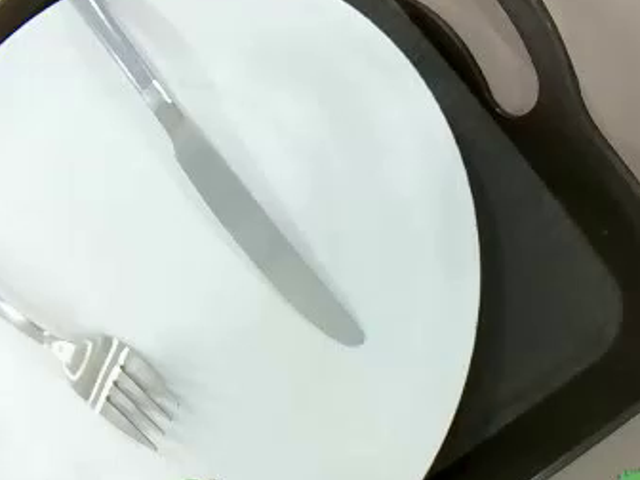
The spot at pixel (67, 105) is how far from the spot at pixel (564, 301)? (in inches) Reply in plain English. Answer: The actual distance between the spot at pixel (564, 301) and the spot at pixel (67, 105) is close to 8.3 inches.
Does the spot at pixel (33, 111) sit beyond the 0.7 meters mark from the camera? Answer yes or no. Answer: No.
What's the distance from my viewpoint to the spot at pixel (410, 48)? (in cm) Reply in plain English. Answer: The distance between the lens and the spot at pixel (410, 48) is 26.0 centimeters.
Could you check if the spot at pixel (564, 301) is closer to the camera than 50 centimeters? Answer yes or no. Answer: Yes.
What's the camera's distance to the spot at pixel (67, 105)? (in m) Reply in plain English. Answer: The z-distance from the camera to the spot at pixel (67, 105) is 0.276 meters.
